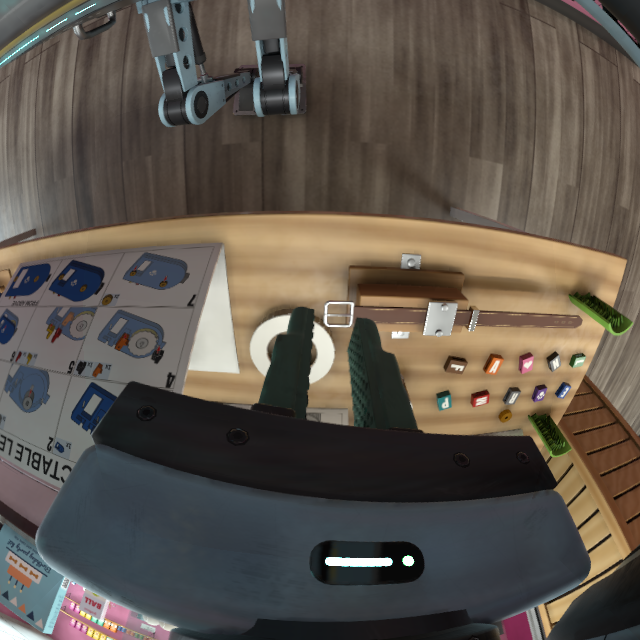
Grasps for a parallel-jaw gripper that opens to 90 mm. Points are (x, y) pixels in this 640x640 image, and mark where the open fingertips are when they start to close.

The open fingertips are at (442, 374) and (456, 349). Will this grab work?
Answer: Yes

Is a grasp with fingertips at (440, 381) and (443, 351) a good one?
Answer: No

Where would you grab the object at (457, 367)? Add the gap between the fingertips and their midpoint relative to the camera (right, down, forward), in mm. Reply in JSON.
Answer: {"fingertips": [[449, 375], [461, 351]], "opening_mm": 44, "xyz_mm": [200, 64, 413]}

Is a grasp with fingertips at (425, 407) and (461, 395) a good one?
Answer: Yes

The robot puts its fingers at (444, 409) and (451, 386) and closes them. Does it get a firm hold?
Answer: Yes

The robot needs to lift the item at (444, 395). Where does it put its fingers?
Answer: [[430, 402], [456, 394]]

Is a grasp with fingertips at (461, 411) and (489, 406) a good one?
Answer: No

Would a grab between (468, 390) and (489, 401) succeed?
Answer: Yes

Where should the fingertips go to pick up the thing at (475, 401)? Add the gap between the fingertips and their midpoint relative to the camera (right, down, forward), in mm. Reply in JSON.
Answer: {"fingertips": [[463, 400], [493, 395]], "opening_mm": 56, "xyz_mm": [265, 130, 445]}

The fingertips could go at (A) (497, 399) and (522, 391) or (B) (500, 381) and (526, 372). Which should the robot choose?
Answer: A

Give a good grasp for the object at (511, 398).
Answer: [[494, 398], [525, 391]]

